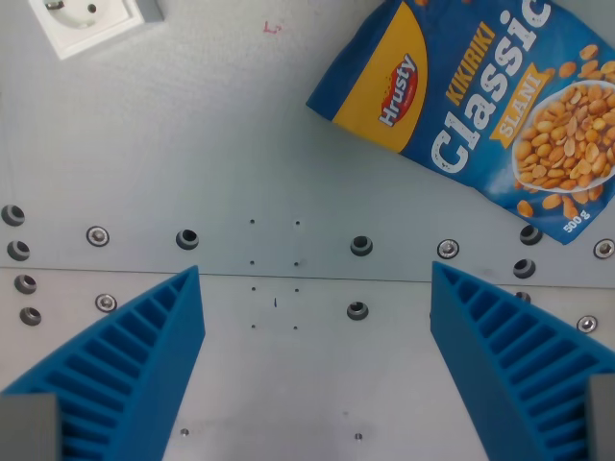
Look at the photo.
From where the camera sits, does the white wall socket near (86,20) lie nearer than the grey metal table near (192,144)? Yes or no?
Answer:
yes
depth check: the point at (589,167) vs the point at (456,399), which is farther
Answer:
the point at (456,399)
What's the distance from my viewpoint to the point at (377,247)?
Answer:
about 0.474 metres
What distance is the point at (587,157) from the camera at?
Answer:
about 0.423 metres
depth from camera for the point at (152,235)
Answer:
about 0.469 metres
